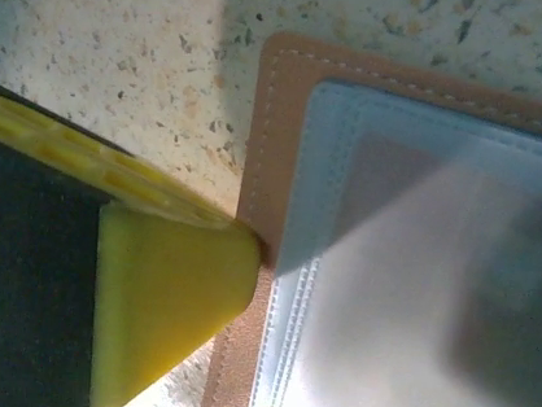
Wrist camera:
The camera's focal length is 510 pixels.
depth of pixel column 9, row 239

6.4 cm from the camera.

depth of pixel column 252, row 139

10.5 cm or so.

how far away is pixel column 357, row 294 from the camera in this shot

About 8.9 cm from the camera.

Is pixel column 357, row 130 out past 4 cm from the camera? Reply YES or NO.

YES

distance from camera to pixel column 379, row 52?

Looks like 8.5 cm.

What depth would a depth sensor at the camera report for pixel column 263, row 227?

Close to 10.5 cm.

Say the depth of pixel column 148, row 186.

Somewhere near 9.0 cm.

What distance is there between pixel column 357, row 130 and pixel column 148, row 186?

Roughly 3.7 cm.

